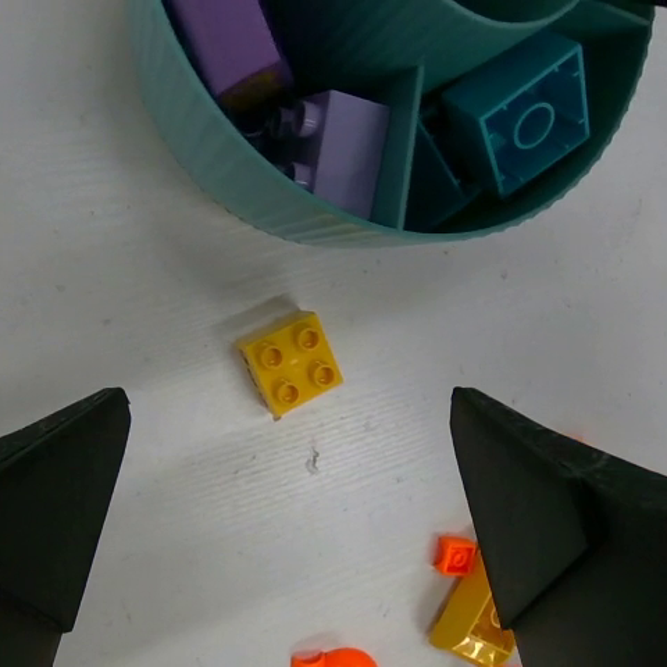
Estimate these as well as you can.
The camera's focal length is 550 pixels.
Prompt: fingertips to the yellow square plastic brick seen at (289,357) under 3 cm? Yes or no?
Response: No

